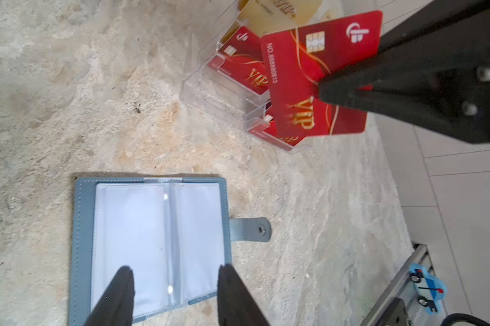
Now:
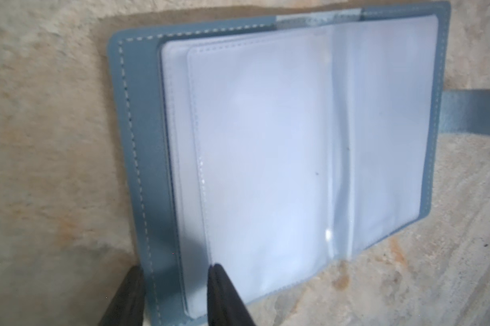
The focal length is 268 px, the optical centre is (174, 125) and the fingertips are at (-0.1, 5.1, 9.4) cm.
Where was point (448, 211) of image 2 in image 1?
[262, 259]
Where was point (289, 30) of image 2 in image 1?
[149, 183]
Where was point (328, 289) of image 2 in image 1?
[200, 315]
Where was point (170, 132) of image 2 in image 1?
[94, 223]
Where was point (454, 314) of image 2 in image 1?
out of view
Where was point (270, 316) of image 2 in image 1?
out of view
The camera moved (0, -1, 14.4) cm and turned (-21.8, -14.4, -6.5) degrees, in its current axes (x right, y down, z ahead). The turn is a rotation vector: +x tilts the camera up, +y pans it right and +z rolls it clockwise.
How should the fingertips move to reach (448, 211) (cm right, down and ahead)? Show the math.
In image 1: (262, 259)
Lens distortion: small
Corrected for the turn = (262, 259) rotated by (21.8, 14.4, 6.5) degrees = (319, 167)
Disparity in x = 319 - 448 = -129 px
Pixels from centre = 319 - 174 = 145 px
Depth = (focal length · move right - pixels from centre · move ahead) / disparity = (268 · 0 - 145 · 14.4) / (-129) = (0 - 2088) / (-129) = -2088 / (-129) = 16.2 cm
Right of the camera ≈ 16.7 cm
Down from the camera ≈ 4.9 cm
Offset = (right, down, depth) - fingertips = (16.7, 4.9, 16.2) - (-0.1, 5.1, 9.4) = (16.8, -0.2, 6.8) cm
Would closing now pinch that exact spot? no
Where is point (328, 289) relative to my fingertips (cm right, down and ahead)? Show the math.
In image 1: (200, 315)
Lens distortion: small, but non-square pixels can throw off triangulation
Estimated depth ≈ 13.6 cm
Right of the camera ≈ 7.9 cm
Down from the camera ≈ 7.8 cm
Offset = (right, down, depth) - fingertips = (7.9, 7.8, 13.6) - (-0.1, 5.1, 9.4) = (8.0, 2.7, 4.2) cm
Would closing now pinch that exact spot? no
